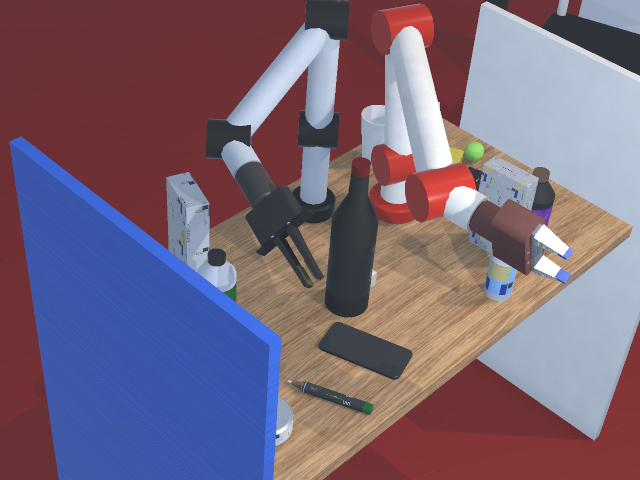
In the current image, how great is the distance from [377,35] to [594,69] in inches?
21.58

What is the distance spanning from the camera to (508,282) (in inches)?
75.60

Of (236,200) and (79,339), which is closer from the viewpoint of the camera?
(79,339)

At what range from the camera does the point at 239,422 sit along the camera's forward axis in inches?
57.94

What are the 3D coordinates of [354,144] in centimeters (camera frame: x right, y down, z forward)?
(11.2, -31.0, 359.9)

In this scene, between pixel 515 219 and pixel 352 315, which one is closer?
pixel 515 219

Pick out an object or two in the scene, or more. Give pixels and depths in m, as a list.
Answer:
- marker (334, 396): 1.735 m
- bottle (352, 247): 1.790 m

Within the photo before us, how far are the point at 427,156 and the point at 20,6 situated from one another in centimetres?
283.5

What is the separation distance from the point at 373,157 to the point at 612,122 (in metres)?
0.544

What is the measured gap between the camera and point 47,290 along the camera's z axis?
1.746 m

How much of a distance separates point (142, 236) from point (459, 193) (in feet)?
1.620

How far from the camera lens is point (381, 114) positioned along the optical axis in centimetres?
219.9

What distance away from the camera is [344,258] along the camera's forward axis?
1808 mm

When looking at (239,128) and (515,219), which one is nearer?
(515,219)

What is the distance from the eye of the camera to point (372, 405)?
1.724m

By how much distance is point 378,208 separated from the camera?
2.078 meters

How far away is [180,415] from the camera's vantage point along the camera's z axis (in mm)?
1595

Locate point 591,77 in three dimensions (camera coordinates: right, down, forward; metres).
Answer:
(0.551, -0.330, 2.248)
